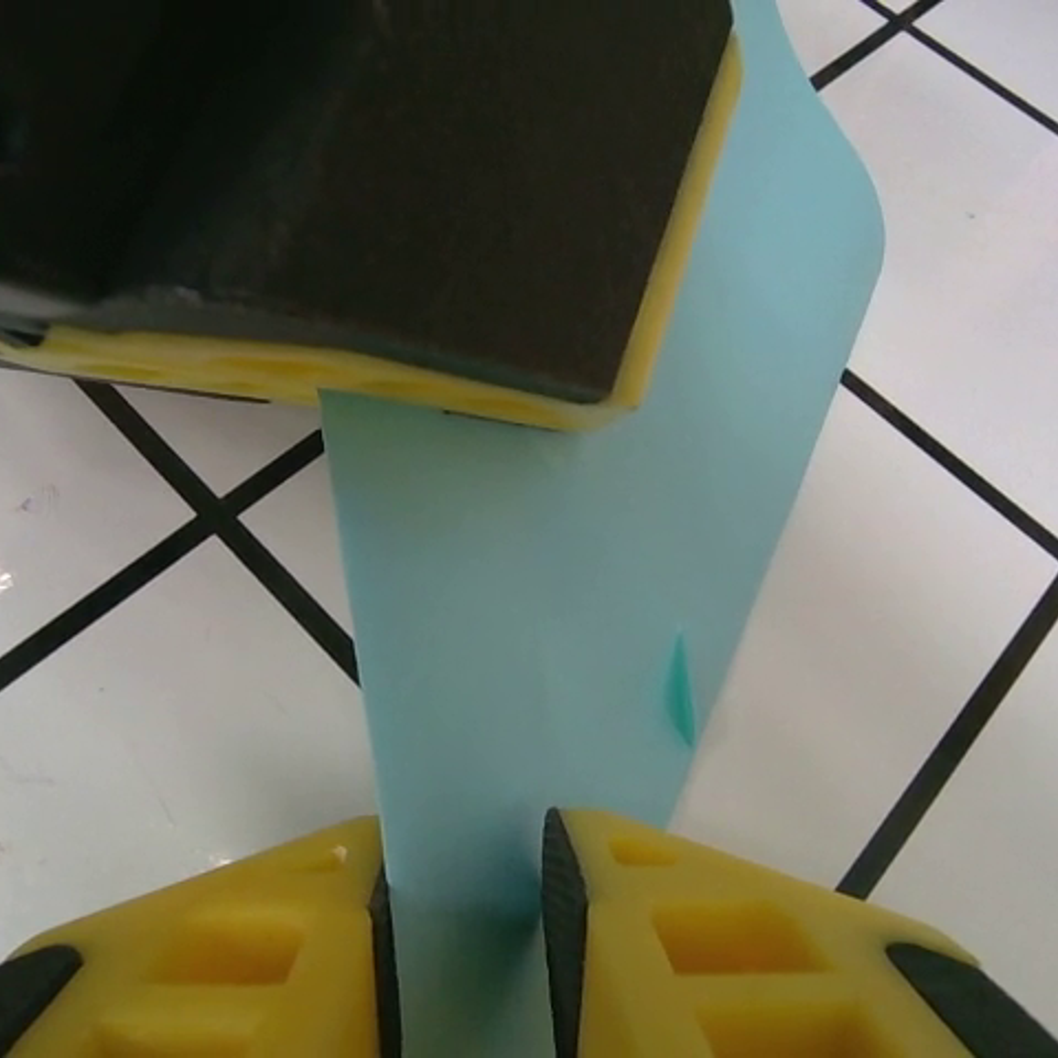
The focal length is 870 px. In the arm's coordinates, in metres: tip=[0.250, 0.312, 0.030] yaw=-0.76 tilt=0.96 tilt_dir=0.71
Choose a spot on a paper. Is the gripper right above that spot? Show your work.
Paper: pixel (576, 596)
Going straight down, the gripper lands at: (462, 879)
Offset right in the picture ≈ 0.017 m
Offset up in the picture ≈ 0.039 m
Picture right, in the arm's axes = (cos(yaw), sin(yaw)) = (cos(-0.76), sin(-0.76)) = (0.725, -0.689)
Picture up, in the arm's axes = (-sin(yaw), cos(yaw)) = (0.689, 0.725)
Move = offset right × picture right + offset up × picture up = 0.017 × (0.725, -0.689) + 0.039 × (0.689, 0.725) = (0.039, 0.017) m
New position = tip + move = (0.250, 0.312) + (0.039, 0.017) = (0.289, 0.329) m
Length of the move = √(0.039² + 0.017²) = 0.043 m
Lined up (within 0.02 m)? 0.043 ≥ 0.02, so no
